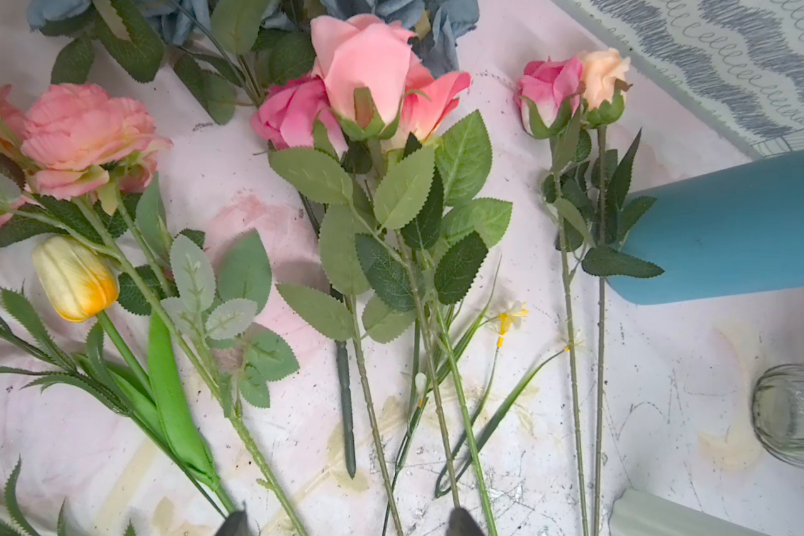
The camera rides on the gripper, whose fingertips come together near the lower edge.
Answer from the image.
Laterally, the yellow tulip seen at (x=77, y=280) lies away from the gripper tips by 14 centimetres to the left.
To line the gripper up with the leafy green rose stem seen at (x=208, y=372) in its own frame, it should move 8 centimetres to the left and 6 centimetres down.
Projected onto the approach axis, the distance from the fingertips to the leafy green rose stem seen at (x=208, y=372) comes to 14 centimetres.
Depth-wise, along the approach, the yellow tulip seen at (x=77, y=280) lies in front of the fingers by 14 centimetres.
